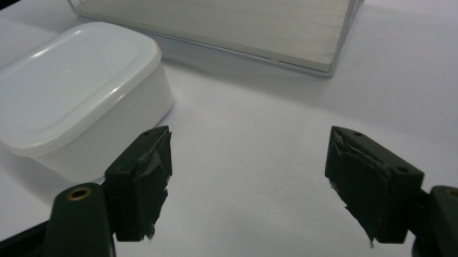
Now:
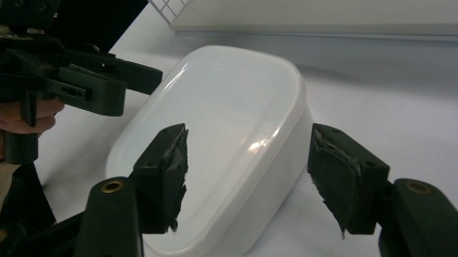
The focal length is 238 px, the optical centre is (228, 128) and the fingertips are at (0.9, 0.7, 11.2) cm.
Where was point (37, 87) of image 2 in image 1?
out of view
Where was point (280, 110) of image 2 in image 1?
[136, 66]
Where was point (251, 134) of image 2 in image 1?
[111, 79]
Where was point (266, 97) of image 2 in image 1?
[129, 59]
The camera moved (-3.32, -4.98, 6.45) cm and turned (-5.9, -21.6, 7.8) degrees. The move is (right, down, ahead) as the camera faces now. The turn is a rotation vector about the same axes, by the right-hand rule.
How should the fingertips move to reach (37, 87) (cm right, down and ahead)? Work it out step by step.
Match in image 1: out of view, so can't triangulate
Depth by eye ≈ 14.9 cm
Right of the camera = (x - centre x) · depth / focal length = (37 - 228) · 14.9 / 238 = -12.0 cm
Down from the camera = (y - centre y) · depth / focal length = (87 - 128) · 14.9 / 238 = -2.6 cm
From the fingertips = (right, down, depth) - fingertips = (-12.0, -2.6, 14.9) - (0.9, 0.7, 11.2) = (-12.9, -3.3, 3.7) cm
Between the fingers? no
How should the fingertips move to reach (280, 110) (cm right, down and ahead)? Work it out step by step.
Match in image 1: (136, 66)
Lens distortion: small
Corrected for the turn = (136, 66) rotated by (5.9, 21.6, -7.8) degrees = (220, 51)
Parallax in x = 220 - 280 = -60 px
Pixels from centre = 220 - 228 = -8 px
Depth = (focal length · move right - pixels from centre · move ahead) / parallax = (238 · (-3.32) - (-8) · 6.45) / (-60) = (-790.16 - (-51.6)) / (-60) = -738.56 / (-60) = 12.3 cm
Right of the camera = (x - centre x) · depth / focal length = (280 - 228) · 12.3 / 238 = 2.7 cm
Down from the camera = (y - centre y) · depth / focal length = (110 - 128) · 12.3 / 238 = -0.9 cm
From the fingertips = (right, down, depth) - fingertips = (2.7, -0.9, 12.3) - (0.9, 0.7, 11.2) = (1.8, -1.6, 1.1) cm
Between the fingers? maybe
